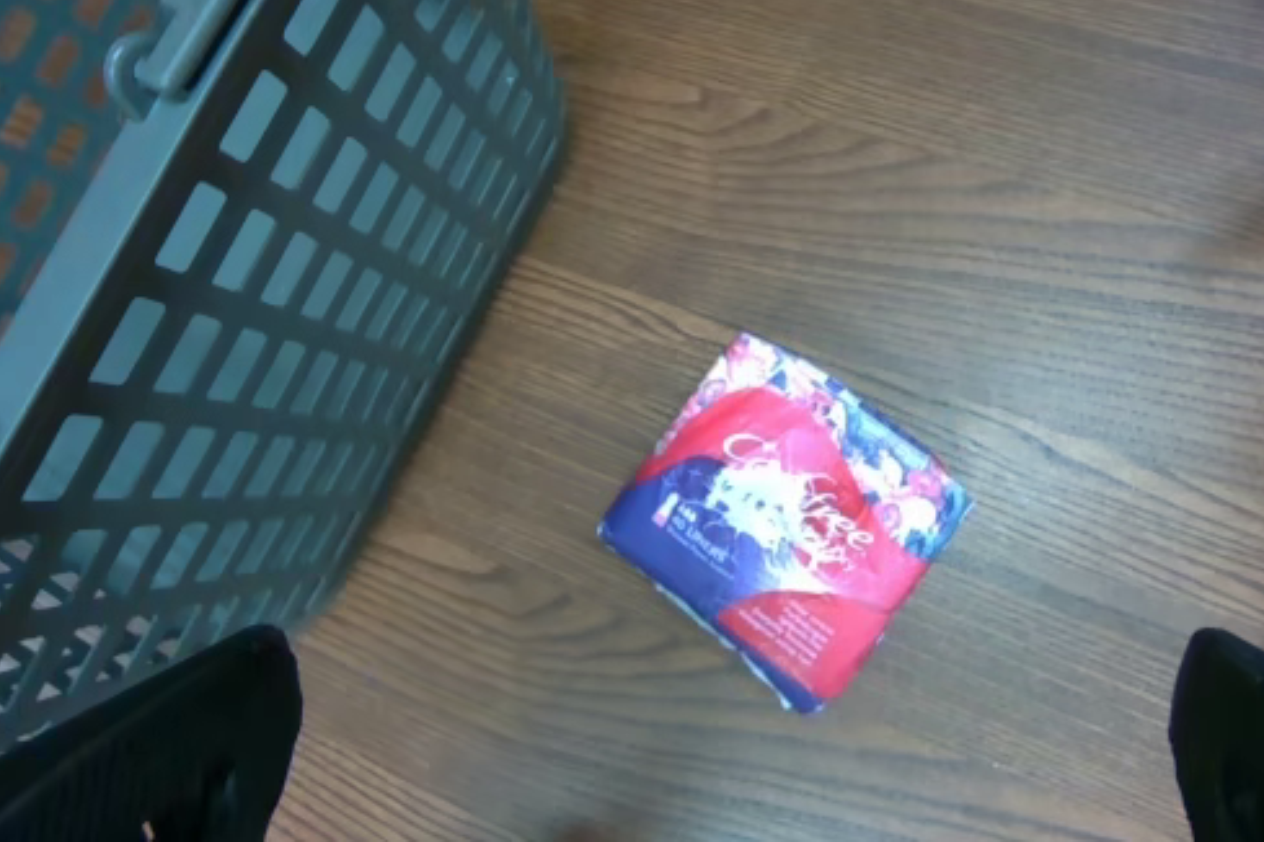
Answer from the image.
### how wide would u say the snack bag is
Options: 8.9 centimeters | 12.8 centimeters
12.8 centimeters

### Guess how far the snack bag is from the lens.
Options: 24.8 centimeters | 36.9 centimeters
36.9 centimeters

